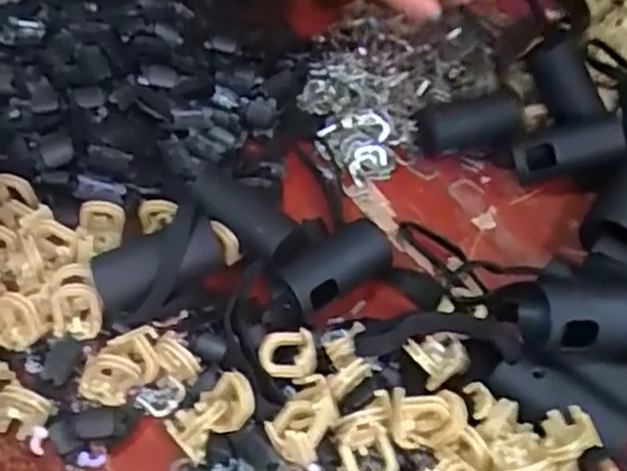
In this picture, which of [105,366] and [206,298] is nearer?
[105,366]

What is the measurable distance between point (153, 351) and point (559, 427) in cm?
18.3

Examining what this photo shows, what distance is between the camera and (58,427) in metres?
0.32

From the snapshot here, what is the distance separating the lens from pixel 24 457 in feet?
1.02

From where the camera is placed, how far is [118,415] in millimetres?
321

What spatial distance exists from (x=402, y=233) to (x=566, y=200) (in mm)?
104

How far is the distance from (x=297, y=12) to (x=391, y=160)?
0.529 feet

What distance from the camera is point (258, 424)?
0.31 m

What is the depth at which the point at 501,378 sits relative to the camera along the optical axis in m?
0.32

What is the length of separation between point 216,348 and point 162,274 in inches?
1.75

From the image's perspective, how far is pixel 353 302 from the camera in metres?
0.37

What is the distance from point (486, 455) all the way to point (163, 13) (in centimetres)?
33.0

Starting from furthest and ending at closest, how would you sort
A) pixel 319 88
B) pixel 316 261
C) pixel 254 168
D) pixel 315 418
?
pixel 319 88 → pixel 254 168 → pixel 316 261 → pixel 315 418

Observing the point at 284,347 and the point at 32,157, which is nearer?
the point at 284,347

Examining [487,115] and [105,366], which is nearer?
[105,366]

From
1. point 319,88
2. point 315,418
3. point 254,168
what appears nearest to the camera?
point 315,418

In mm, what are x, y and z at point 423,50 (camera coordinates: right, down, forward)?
(73, -123, 477)

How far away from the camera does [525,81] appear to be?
46.0 centimetres

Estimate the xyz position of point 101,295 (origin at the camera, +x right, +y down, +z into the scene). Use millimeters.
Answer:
(-101, 28, 341)

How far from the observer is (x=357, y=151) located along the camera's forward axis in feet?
1.42

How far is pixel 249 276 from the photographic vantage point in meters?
0.36

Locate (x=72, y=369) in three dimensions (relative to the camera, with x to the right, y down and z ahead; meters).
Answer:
(-0.113, 0.063, 0.335)

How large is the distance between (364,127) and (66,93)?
177 mm
